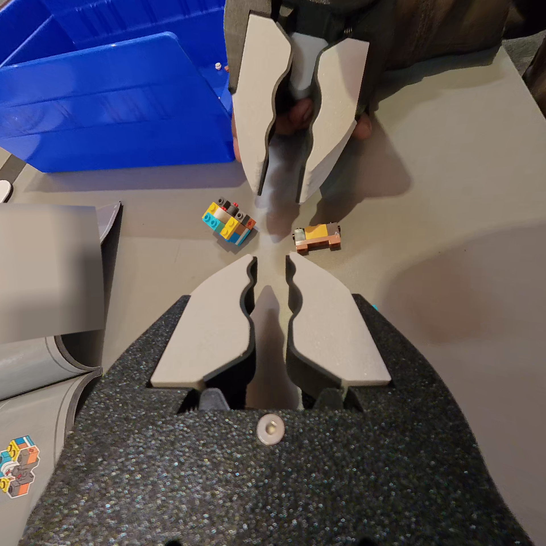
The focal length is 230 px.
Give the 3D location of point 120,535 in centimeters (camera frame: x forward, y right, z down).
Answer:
(3.7, -2.5, 4.2)

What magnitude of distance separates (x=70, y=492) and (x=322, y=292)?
3.41 inches

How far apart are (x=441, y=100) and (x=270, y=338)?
0.26m

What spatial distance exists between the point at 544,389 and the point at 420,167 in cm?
16.0

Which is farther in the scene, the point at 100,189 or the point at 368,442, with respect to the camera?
the point at 100,189

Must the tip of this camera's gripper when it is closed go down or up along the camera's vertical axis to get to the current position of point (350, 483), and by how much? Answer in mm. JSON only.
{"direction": "down", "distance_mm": 48}

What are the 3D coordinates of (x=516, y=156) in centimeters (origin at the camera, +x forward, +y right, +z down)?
(17.0, 18.1, -8.7)

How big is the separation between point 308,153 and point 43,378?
228 mm

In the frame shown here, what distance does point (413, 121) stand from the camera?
205 millimetres

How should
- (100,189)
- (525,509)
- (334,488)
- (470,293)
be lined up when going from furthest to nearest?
(100,189) > (470,293) > (525,509) > (334,488)

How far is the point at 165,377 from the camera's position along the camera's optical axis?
0.211 feet

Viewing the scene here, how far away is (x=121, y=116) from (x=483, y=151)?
295 mm

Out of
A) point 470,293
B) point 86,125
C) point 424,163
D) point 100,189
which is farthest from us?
point 100,189

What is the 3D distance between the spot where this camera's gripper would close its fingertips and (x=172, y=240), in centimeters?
11.1

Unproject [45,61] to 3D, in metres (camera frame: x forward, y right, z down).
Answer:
(0.158, -0.157, -0.145)

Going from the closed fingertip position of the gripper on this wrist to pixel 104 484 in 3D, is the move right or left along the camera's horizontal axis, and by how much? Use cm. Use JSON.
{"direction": "left", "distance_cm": 3.0}

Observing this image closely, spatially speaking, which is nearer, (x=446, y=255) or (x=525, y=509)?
(x=525, y=509)

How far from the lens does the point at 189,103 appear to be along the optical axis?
0.17 m

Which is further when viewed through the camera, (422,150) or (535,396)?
(422,150)

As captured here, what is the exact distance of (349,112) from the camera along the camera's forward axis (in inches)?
5.26

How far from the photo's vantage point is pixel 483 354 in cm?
12.6

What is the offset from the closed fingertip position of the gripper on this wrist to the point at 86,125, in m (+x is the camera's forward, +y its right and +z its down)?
(0.066, -0.171, -0.126)

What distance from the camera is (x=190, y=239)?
20.2 centimetres

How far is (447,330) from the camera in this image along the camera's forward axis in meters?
0.13

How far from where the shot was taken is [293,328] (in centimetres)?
7.9

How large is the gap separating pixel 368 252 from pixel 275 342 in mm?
91

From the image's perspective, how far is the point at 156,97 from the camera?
0.17 m
